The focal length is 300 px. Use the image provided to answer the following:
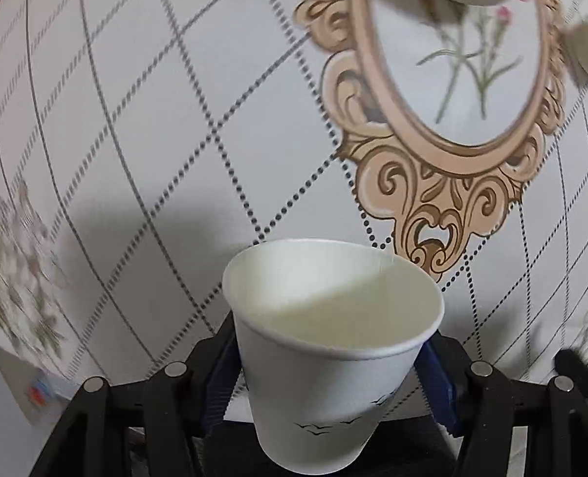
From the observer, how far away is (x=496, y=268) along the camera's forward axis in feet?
0.572

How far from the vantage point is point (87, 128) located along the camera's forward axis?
13.5 centimetres

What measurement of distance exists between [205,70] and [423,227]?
0.149m

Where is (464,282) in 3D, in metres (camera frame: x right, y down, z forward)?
(0.112, 0.030, 0.175)

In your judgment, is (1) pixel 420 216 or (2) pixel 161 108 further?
(1) pixel 420 216

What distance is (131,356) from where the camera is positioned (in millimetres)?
175

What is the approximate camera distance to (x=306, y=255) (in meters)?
0.131

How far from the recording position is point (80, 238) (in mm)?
151

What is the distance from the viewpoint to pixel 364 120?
0.144 meters

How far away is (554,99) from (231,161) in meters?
0.232

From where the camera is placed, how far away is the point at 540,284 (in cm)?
18.3

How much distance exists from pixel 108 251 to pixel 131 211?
31 mm

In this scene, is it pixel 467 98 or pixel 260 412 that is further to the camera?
pixel 467 98

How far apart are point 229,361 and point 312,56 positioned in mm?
143

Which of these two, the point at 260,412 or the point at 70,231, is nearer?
the point at 260,412

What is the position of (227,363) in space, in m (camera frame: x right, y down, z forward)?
(-0.022, 0.041, 0.090)

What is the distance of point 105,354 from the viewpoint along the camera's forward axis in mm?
174

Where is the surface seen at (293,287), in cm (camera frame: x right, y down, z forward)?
(-0.1, 2.1, 12.8)

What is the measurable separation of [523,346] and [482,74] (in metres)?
0.231

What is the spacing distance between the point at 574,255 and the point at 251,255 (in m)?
0.272

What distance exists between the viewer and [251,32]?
128 mm
